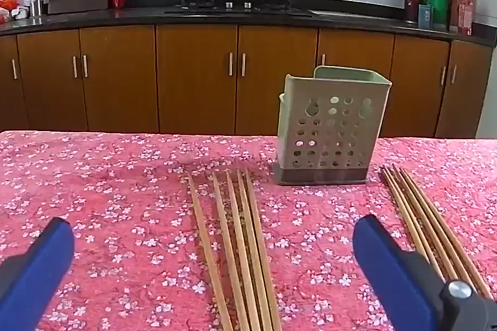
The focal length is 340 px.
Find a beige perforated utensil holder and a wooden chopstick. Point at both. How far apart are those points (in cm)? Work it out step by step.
Beige perforated utensil holder: at (331, 112), depth ≈ 38.4 cm
Wooden chopstick: at (216, 184), depth ≈ 41.3 cm
Offset across the image ≈ 16.3 cm
Depth offset = 41.3 − 38.4 = 2.9 cm
Straight-line distance = √(offset across the image² + depth offset²) = √(16.3² + 2.9²) = 16.6 cm
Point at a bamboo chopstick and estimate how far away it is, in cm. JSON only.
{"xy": [197, 211], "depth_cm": 36.2}
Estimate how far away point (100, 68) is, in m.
1.55
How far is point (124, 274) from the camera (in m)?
0.27
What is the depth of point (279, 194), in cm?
40.1
